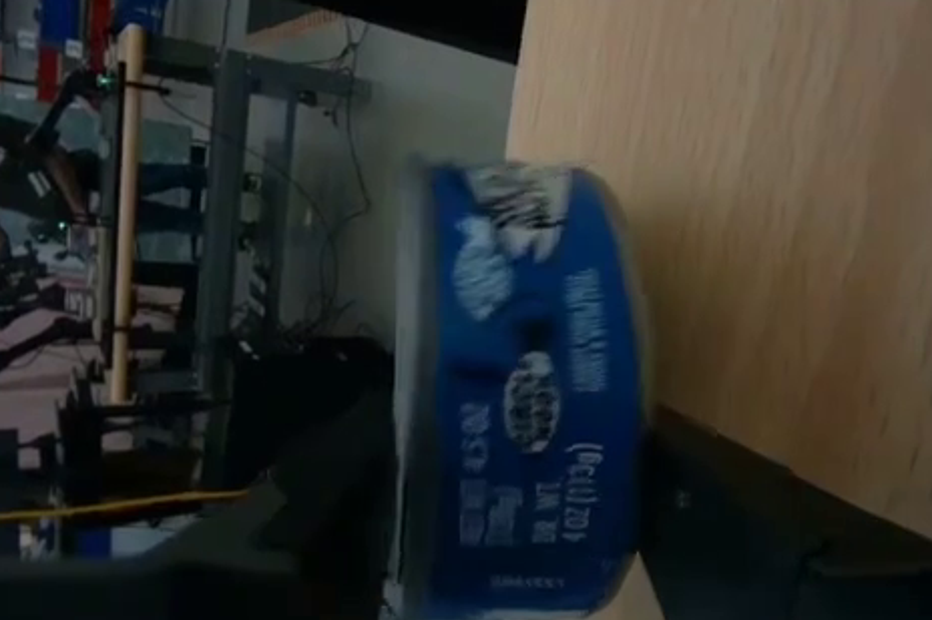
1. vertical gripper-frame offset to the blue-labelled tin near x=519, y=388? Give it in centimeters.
1.6 cm up.
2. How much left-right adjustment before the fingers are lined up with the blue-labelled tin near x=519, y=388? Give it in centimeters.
0.3 cm left.
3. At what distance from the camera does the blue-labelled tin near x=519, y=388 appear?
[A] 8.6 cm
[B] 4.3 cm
A
